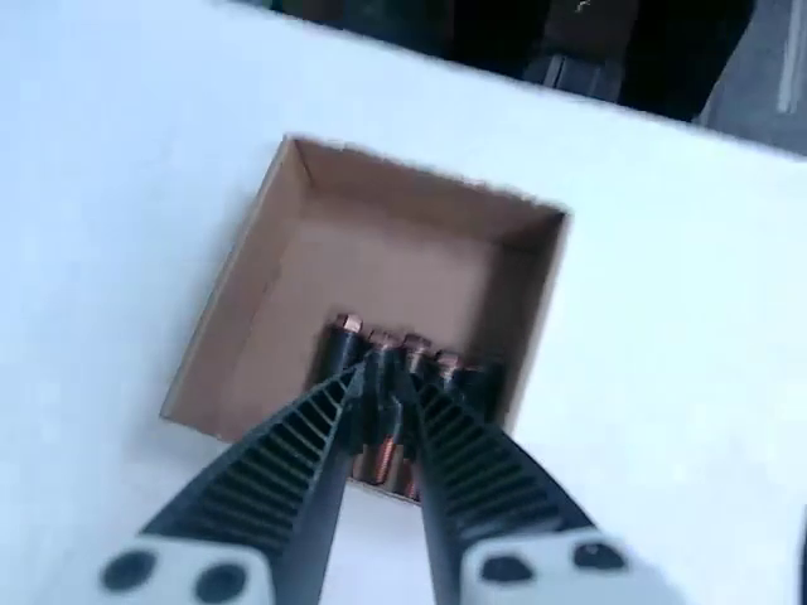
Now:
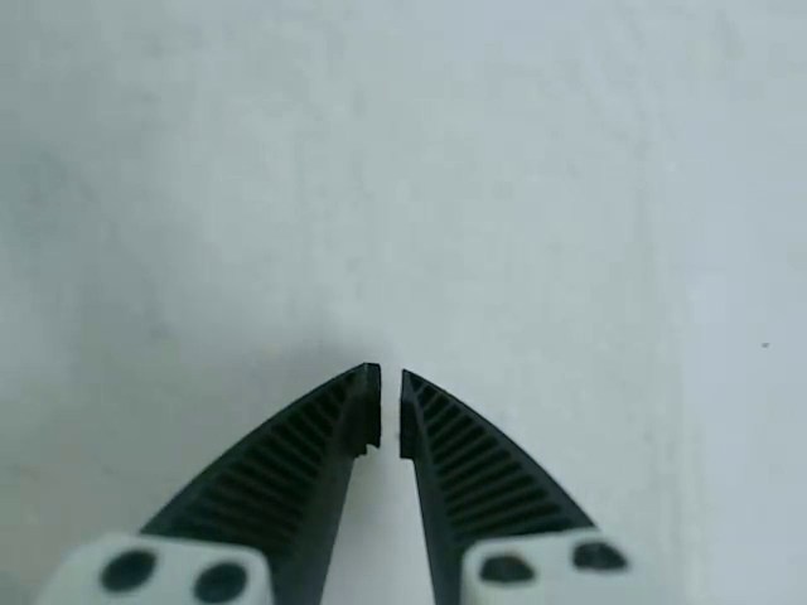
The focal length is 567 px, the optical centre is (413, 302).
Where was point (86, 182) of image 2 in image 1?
out of view
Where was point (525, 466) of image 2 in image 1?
on the gripper
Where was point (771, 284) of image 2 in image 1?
out of view
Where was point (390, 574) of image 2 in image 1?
out of view
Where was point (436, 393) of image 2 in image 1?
on the gripper
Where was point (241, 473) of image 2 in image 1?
on the gripper
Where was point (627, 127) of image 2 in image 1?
out of view
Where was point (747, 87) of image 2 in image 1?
out of view
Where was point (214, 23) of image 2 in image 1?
out of view
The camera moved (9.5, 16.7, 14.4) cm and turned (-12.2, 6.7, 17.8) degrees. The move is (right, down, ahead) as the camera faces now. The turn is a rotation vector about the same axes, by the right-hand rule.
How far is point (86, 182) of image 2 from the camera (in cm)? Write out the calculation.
Same point in image 1: out of view, so can't triangulate
Depth ~ 13.8 cm
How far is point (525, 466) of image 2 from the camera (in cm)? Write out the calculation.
Same point in image 1: it moves with the camera, so can't triangulate
Depth ~ 9.5 cm
